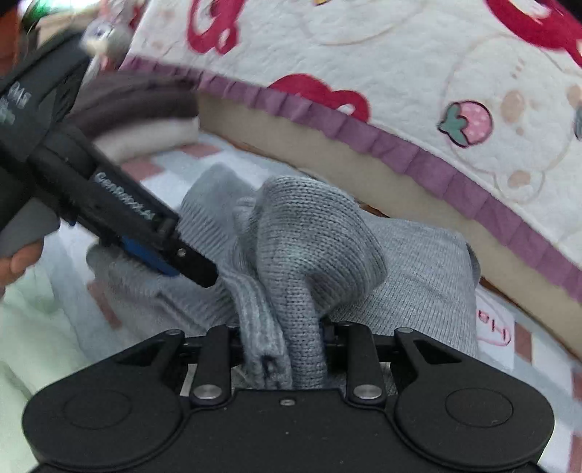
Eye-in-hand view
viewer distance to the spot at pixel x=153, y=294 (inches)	6.3
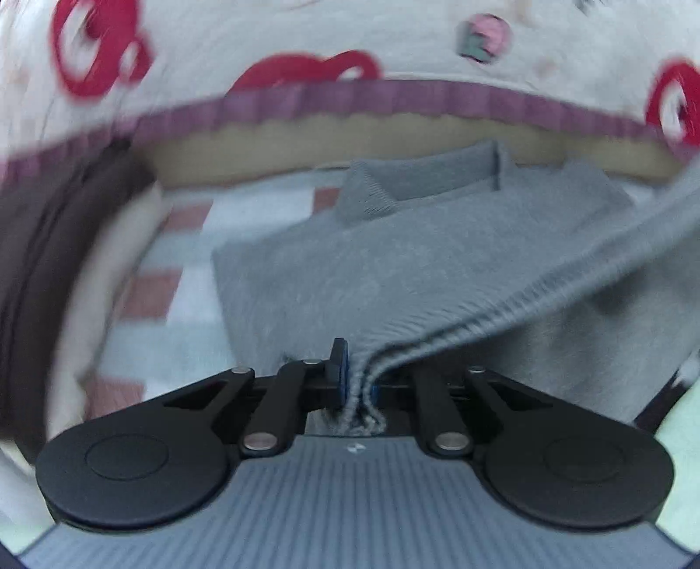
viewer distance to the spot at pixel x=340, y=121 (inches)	15.5
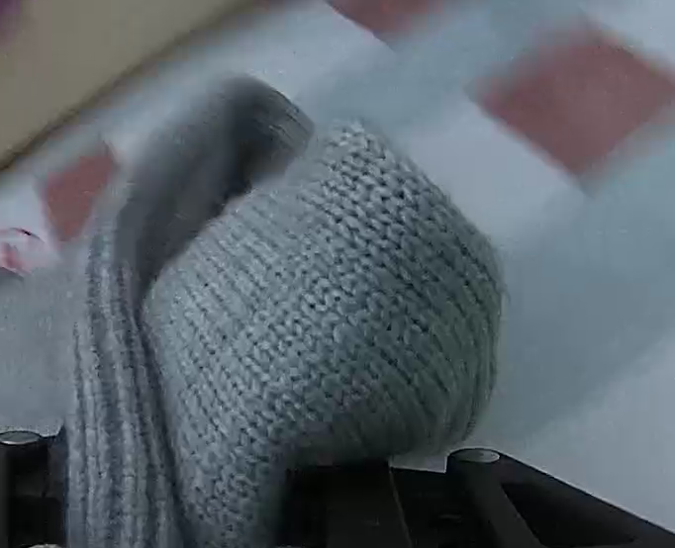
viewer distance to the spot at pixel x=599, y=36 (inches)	12.3
